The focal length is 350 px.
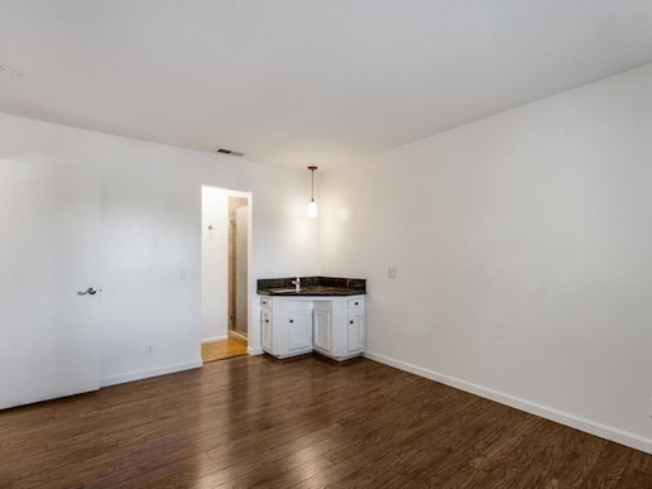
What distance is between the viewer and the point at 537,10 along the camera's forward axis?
177cm

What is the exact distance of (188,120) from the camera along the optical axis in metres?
3.32

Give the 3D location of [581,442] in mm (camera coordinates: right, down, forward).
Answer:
(1811, 1400, 2365)

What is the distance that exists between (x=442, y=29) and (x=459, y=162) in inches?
66.2

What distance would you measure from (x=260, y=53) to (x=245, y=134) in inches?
60.5

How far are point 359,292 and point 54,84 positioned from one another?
3.57 m

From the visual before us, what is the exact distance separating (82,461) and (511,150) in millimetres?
3990

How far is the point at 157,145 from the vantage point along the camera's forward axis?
4.02 meters

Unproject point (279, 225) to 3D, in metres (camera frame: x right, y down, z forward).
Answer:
(-0.64, -0.27, 4.95)

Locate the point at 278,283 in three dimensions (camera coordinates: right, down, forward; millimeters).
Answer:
(-654, 549, 4892)

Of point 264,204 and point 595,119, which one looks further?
point 264,204

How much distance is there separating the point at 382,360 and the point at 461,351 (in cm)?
117

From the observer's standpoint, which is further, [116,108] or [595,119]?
[116,108]

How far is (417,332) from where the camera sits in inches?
150

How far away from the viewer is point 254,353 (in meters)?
4.64

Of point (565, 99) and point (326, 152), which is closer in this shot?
point (565, 99)

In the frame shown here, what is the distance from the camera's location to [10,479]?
2.16 m

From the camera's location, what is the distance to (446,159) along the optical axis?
354 cm

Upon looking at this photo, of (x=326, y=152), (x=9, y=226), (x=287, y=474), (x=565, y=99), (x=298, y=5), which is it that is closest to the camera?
(x=298, y=5)

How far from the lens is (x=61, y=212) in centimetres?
339

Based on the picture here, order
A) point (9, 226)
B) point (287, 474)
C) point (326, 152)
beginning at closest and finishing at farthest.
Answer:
1. point (287, 474)
2. point (9, 226)
3. point (326, 152)

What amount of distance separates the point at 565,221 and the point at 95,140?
449 cm

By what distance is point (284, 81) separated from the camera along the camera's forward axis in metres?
2.55
